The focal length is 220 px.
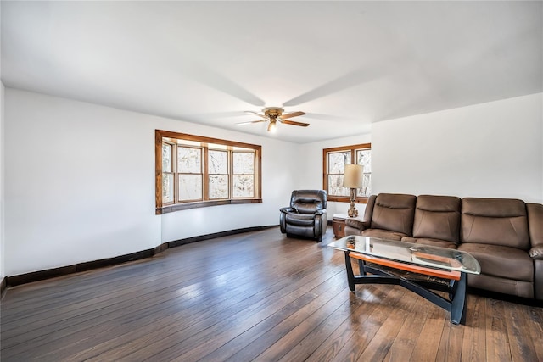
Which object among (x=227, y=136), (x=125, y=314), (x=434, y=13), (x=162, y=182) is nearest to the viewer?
(x=434, y=13)

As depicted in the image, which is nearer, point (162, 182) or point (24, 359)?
point (24, 359)

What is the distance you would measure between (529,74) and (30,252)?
20.3ft

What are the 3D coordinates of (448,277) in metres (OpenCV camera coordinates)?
(1.60, 0.87, 2.03)

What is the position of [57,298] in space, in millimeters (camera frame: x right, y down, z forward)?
(-2290, 1261, 2404)

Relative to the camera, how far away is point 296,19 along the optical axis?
62.7 inches

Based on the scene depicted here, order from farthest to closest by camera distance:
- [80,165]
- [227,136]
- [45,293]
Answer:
[227,136]
[80,165]
[45,293]

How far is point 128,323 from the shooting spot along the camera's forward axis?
78.0 inches

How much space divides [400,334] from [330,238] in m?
3.03

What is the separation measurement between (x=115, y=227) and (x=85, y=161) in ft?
3.50

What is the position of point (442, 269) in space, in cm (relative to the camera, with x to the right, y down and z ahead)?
(158, 82, 208)

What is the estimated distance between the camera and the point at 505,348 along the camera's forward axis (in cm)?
169

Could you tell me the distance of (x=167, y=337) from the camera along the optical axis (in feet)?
5.89

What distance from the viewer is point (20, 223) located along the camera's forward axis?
9.16ft

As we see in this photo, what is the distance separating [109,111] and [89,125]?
0.35 m

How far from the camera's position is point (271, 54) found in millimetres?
2031

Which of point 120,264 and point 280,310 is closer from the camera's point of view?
point 280,310

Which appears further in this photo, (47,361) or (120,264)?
(120,264)

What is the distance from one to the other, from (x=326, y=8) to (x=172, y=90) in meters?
2.09

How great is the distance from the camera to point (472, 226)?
2.96 meters

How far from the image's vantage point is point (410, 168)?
4.00 meters

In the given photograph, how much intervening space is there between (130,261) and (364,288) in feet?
11.3

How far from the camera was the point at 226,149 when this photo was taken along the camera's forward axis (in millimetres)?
5359
